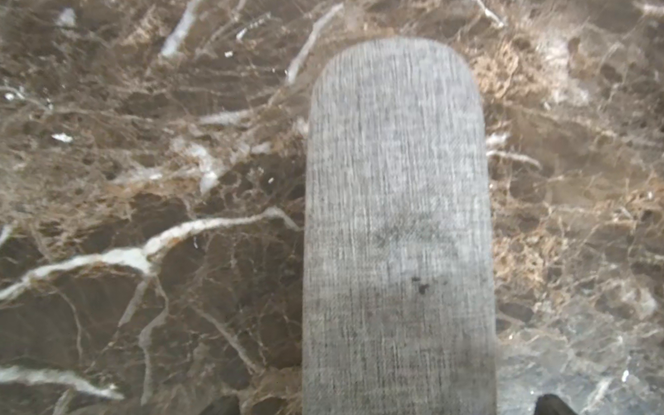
> 9 centimetres — is the spot at pixel (345, 98) closer than that to the camera? (Y/N)
N.
> need distance the spot at pixel (62, 167) to the spot at pixel (345, 98)
I need it in cm.
12.1
> How far from the spot at pixel (212, 274) is the spot at pixel (591, 211) (cm)?
15.5
> What is the depth value of the spot at pixel (537, 127) (cm)?
13.5
> Out of the spot at pixel (62, 167) and the spot at pixel (591, 211), which one is the farther away?
spot at pixel (62, 167)
